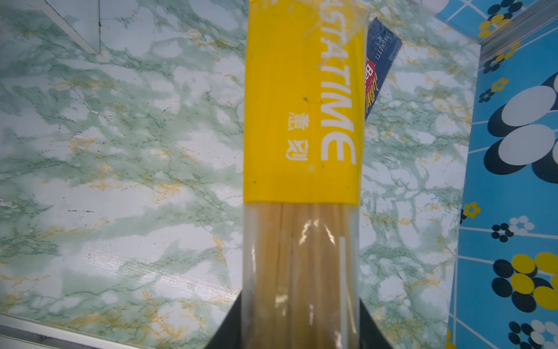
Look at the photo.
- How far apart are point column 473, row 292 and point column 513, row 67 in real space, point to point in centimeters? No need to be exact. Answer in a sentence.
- Taking depth into account, point column 473, row 292 and point column 513, row 67 are 46 centimetres apart.
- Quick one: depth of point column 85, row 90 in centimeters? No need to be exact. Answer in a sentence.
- The camera sees point column 85, row 90 at a depth of 27 centimetres.
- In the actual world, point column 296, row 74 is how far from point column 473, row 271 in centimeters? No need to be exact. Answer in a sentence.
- In the real scene, point column 296, row 74 and point column 473, row 271 are separated by 49 centimetres, point to point.
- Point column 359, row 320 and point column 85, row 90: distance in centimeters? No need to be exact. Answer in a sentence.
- The 3D distance between point column 359, row 320 and point column 85, row 90 comes to 40 centimetres.
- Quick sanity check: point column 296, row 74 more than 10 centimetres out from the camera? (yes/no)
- No
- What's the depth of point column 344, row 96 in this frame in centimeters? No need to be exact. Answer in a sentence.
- Point column 344, row 96 has a depth from the camera of 9 centimetres.
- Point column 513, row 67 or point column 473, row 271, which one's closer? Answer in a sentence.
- Of point column 473, row 271 and point column 513, row 67, the shallower in depth is point column 473, row 271.
